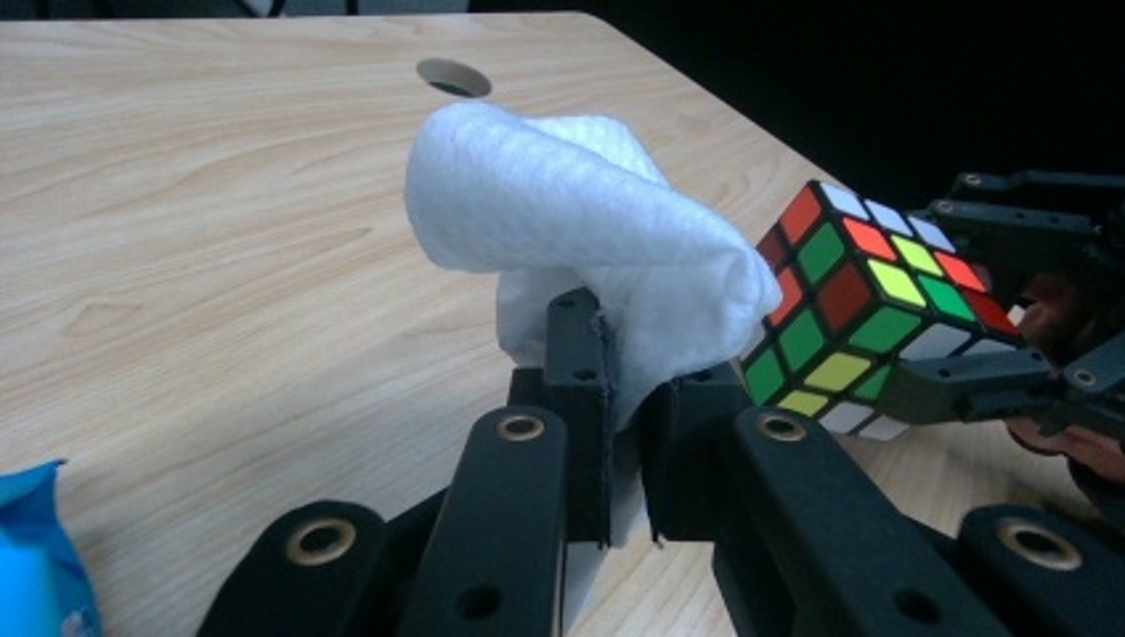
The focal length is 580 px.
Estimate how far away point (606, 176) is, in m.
0.092
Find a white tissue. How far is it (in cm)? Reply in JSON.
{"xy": [545, 205], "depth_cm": 9.3}
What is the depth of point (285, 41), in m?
0.339
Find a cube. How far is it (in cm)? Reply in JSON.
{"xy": [887, 301], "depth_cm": 14.6}
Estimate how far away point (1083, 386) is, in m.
0.152
